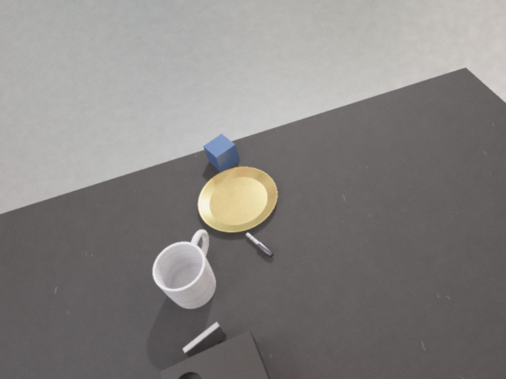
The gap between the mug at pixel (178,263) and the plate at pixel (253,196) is 3.3 cm.
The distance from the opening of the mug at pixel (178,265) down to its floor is 6.9 cm.
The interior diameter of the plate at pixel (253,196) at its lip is 14.1 cm.
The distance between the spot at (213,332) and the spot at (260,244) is 15.7 cm.
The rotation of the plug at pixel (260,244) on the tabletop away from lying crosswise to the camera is 47 degrees.
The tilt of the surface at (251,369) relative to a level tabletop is 0 degrees.
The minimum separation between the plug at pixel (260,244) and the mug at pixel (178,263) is 6.2 cm.
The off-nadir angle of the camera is 39 degrees.
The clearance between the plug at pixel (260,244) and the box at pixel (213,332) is 13.0 cm.
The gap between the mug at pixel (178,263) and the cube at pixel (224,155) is 15.7 cm.
